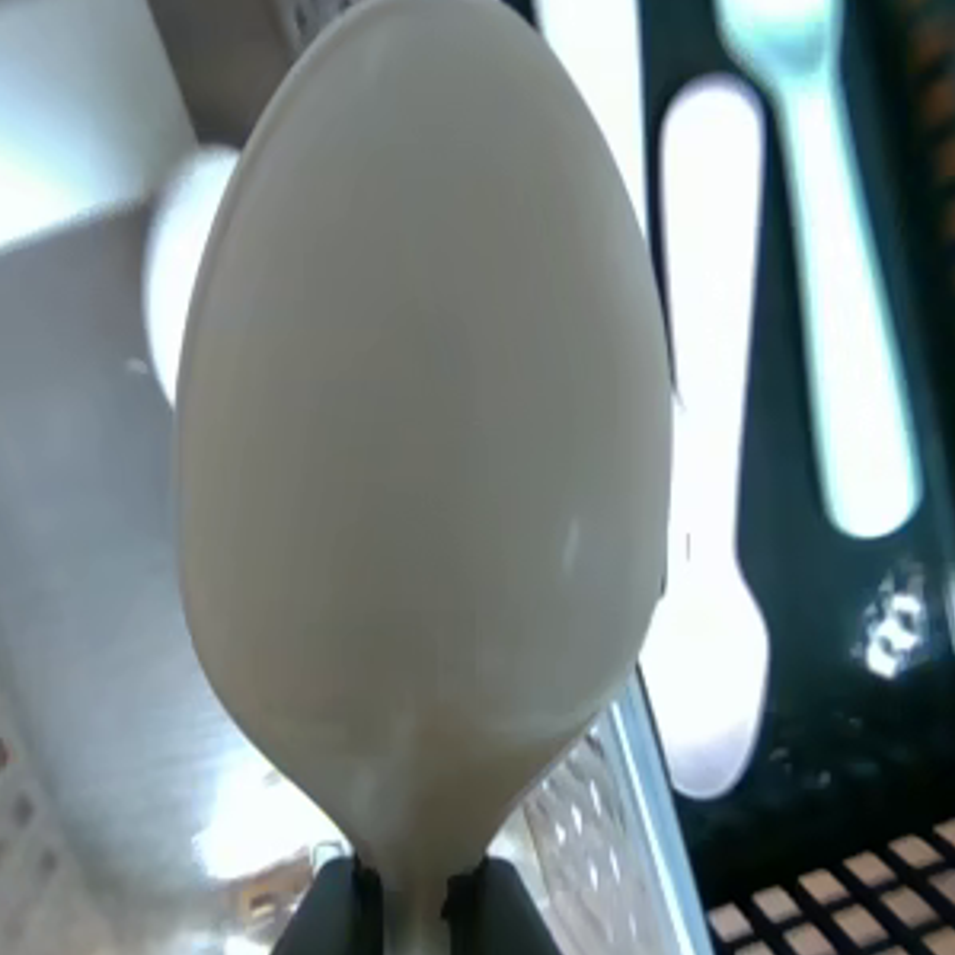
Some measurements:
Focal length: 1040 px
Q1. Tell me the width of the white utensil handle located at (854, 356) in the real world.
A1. 18 millimeters.

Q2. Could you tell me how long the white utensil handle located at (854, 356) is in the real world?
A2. 102 millimeters.

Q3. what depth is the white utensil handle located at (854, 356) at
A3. 231 millimeters.

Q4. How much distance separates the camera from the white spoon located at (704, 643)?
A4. 238 millimeters.

